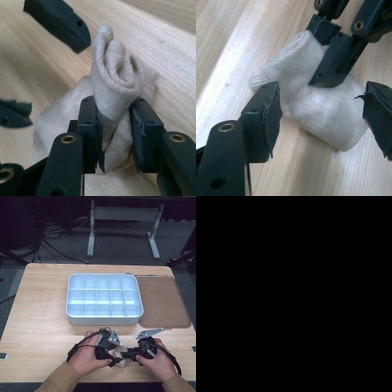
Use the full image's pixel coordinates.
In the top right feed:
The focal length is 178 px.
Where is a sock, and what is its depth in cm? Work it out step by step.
Position in the image: (320, 108)
Opposite edges: (275, 56), (358, 139)
Apparent size = √((358 − 275)² + (139 − 56)²) = 117 px
Actual size ≈ 8.1 cm
Distance = focal length × actual size ÷ apparent size = 178 × 8.1 ÷ 117 = 12.3 cm
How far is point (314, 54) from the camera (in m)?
0.114
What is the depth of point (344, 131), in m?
0.123
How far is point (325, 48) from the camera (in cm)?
12.0
